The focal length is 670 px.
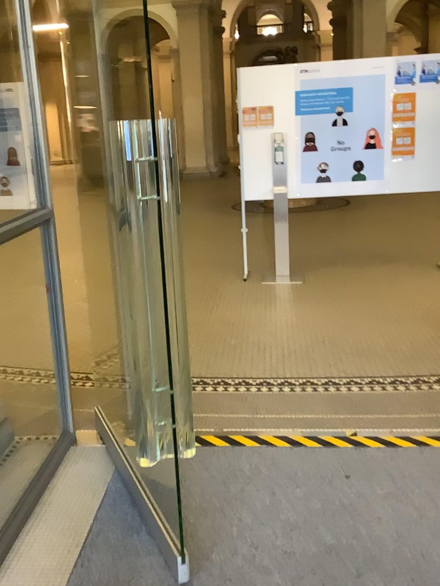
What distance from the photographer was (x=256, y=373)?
4046 mm

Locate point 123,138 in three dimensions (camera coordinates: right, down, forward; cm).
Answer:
(-31, -49, 210)

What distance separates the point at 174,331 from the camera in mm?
2192

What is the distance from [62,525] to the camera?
2620mm

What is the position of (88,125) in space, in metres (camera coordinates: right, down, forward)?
(-0.62, -0.79, 3.15)

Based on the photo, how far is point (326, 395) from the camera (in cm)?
372

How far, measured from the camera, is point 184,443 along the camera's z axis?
2.52 meters

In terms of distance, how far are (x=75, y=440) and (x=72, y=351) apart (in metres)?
0.43

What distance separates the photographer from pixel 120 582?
7.53 feet

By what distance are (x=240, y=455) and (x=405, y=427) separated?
0.83 metres

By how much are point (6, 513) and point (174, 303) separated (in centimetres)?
124

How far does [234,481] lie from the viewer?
2.90 metres

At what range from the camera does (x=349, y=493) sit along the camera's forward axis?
279cm

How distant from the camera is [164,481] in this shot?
2718 millimetres

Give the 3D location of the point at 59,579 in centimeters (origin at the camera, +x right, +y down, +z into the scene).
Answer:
(-55, 98, 232)
